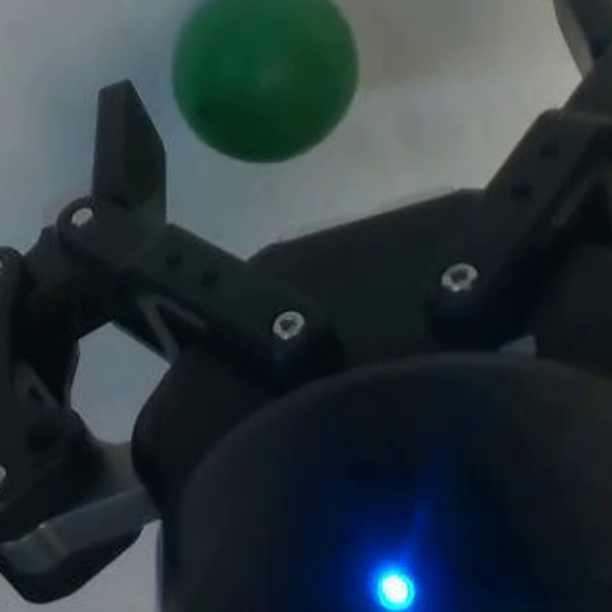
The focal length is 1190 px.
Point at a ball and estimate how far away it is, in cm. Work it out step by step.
Position in the image: (267, 67)
Endpoints: (173, 67), (357, 67)
Apparent size = 357 − 173 = 184 px
Actual size ≈ 4.2 cm
Depth = focal length × actual size / apparent size = 1190 × 4.2 / 184 = 27.2 cm
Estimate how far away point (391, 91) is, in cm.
30.8
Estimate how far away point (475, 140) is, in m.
0.316
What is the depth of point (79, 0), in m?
0.298
